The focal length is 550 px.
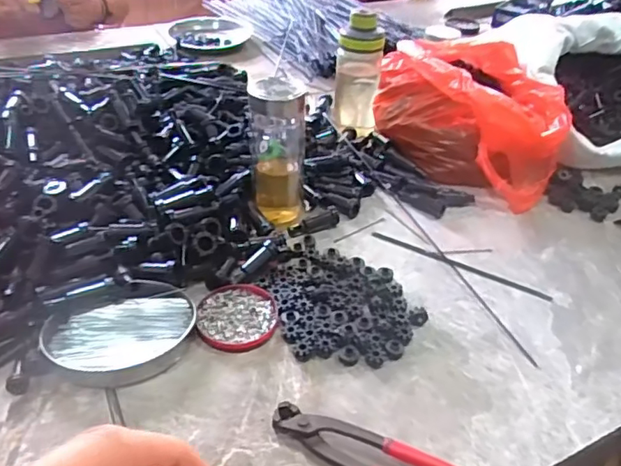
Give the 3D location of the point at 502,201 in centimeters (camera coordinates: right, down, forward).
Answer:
(25.9, -4.2, 74.8)

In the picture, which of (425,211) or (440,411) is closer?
(440,411)

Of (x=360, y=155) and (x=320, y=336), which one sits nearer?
(x=320, y=336)

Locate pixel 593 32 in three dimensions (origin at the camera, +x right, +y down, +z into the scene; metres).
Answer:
(0.455, -0.323, 0.891)

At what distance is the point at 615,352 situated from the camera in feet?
1.79

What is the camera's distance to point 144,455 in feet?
0.57

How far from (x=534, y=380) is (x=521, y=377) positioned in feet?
0.04

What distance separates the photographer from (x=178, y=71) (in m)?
0.94

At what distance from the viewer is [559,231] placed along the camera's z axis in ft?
2.31

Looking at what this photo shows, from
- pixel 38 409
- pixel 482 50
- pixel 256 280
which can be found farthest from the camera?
pixel 482 50

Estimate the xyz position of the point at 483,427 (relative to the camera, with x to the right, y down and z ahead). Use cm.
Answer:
(14.9, 16.8, 47.7)

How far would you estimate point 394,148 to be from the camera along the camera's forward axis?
0.80 metres

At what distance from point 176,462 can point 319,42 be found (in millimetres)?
1010

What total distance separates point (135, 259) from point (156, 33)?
81.0cm

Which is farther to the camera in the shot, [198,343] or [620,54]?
[620,54]

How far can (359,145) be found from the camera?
0.82 metres

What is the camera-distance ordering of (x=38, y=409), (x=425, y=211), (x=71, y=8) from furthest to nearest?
(x=71, y=8) > (x=425, y=211) > (x=38, y=409)

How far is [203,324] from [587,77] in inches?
30.59

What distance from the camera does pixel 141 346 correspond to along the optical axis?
0.51m

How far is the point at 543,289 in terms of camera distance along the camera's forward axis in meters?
0.61

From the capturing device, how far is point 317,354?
531mm

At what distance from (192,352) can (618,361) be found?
412 millimetres

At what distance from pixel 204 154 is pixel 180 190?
0.377 feet
